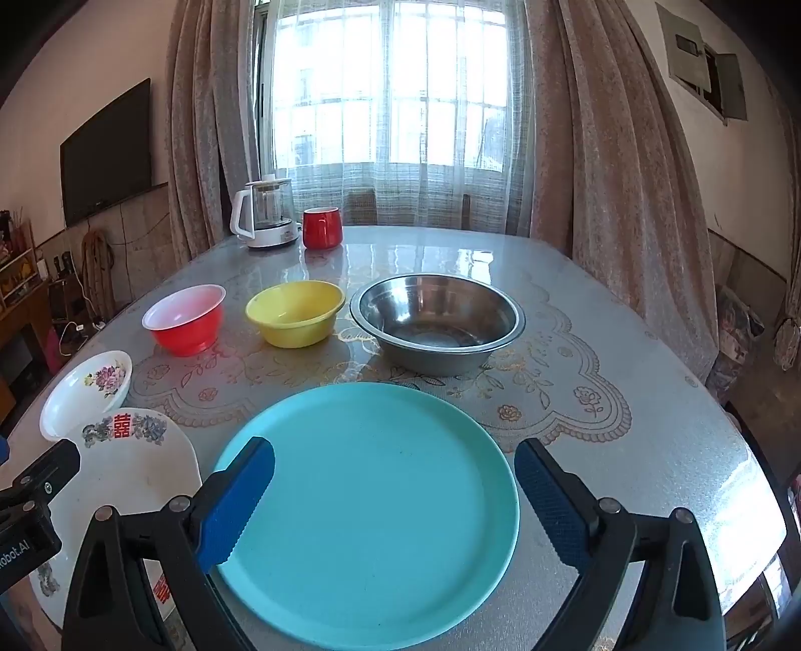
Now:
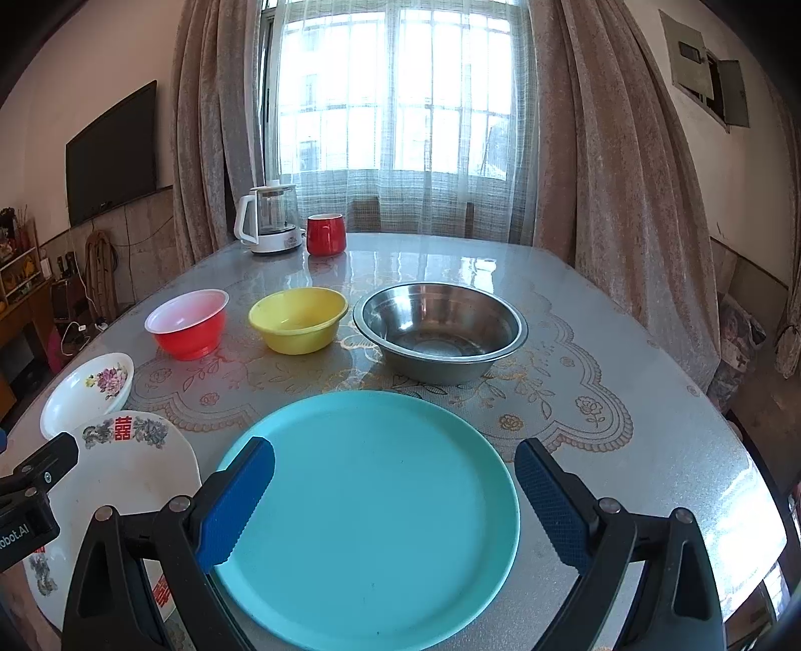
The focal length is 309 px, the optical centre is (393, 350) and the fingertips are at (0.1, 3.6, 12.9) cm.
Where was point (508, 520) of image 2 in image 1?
[507, 511]
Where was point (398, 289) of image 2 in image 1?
[395, 281]
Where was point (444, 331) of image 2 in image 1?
[442, 323]
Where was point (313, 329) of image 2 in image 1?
[310, 322]
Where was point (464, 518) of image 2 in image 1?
[463, 510]
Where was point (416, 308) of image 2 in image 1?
[413, 299]
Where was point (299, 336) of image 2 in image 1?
[297, 330]
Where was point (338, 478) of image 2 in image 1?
[338, 471]
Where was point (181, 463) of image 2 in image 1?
[181, 460]
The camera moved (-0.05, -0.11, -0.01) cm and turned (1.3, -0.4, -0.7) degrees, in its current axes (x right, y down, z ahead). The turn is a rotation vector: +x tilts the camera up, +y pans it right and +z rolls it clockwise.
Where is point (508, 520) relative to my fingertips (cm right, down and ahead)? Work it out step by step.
Match in image 1: (507, 511)
Lens distortion: too large to triangulate
Depth by eye ~ 16.5 cm
Right of the camera ~ 7.3 cm
Down from the camera ~ 10.8 cm
From the fingertips = (right, down, depth) - fingertips = (7.3, 10.8, 16.5) - (0.1, 3.6, 12.9) = (7.2, 7.2, 3.6) cm
Between the fingers? no
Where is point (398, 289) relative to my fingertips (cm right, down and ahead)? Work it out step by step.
Match in image 1: (395, 281)
Lens distortion: small
With the camera's turn undone = (395, 281) rotated by (-1.3, 0.4, 0.7) degrees = (398, 288)
Disparity in y = 288 - 289 = -1 px, too small to triangulate
Depth by eye ~ 35.8 cm
Right of the camera = (x - centre x) * depth / focal length = (398 - 393) * 35.8 / 309 = 0.6 cm
Down from the camera = (y - centre y) * depth / focal length = (289 - 350) * 35.8 / 309 = -7.1 cm
From the fingertips = (right, down, depth) - fingertips = (0.6, -7.1, 35.8) - (0.1, 3.6, 12.9) = (0.5, -10.7, 22.9) cm
Between the fingers? no
